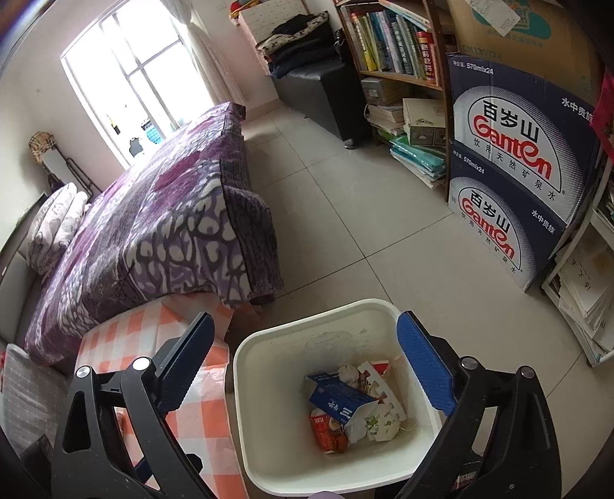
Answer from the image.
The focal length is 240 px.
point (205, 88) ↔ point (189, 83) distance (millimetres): 281
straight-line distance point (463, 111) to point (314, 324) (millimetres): 544
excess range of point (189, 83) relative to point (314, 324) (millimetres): 1390
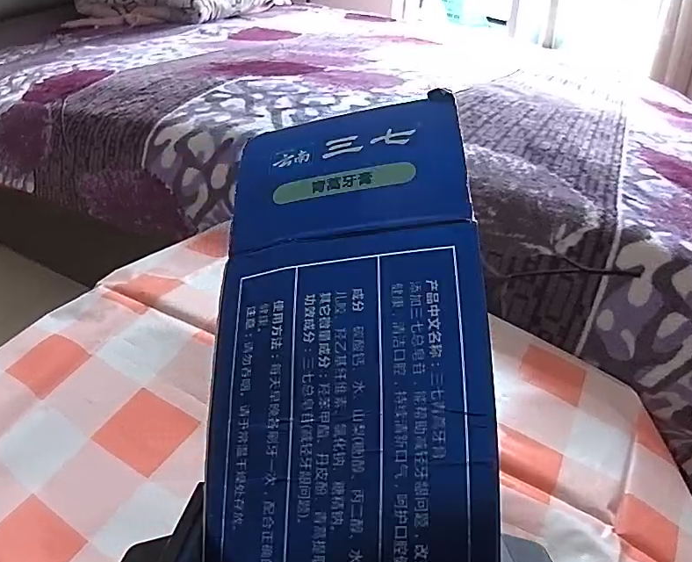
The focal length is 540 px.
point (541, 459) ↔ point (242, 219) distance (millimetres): 294
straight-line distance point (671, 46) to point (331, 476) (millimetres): 2405
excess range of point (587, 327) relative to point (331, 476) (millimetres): 366
